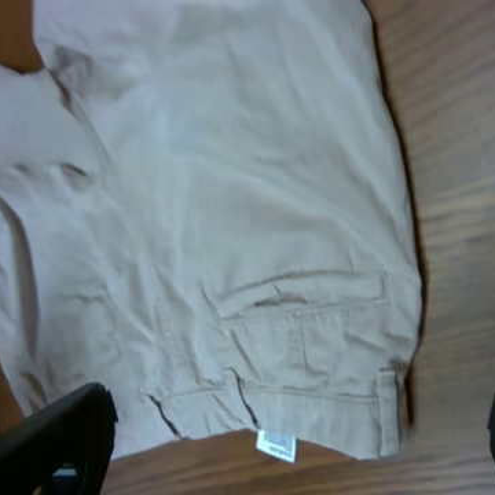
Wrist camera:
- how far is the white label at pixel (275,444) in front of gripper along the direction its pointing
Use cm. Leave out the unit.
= 19
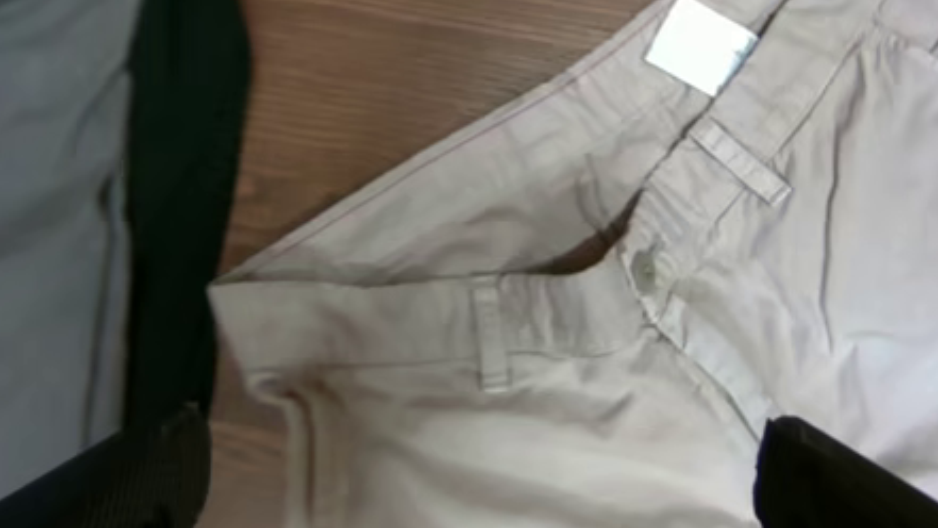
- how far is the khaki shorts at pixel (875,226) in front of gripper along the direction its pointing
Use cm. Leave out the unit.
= 24
